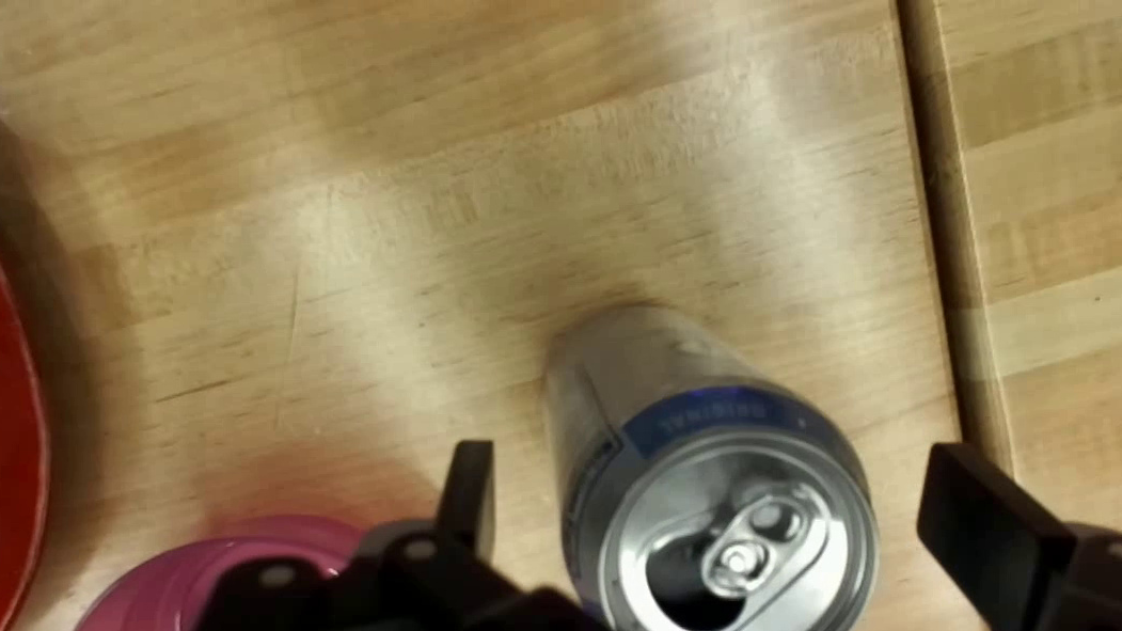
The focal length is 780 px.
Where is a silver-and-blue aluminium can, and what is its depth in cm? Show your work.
Position in the image: (720, 535)
Opposite edges: (560, 500), (859, 461)
Span in the image = sqrt((859 - 560)**2 + (500 - 461)**2) = 302 px
Real span ~ 6.2 cm
Depth = focal length * real span / span in the image = 780 * 6.2 / 302 = 16.0 cm
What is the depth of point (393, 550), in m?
0.11
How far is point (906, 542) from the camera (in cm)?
28.3
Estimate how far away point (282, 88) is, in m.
0.23
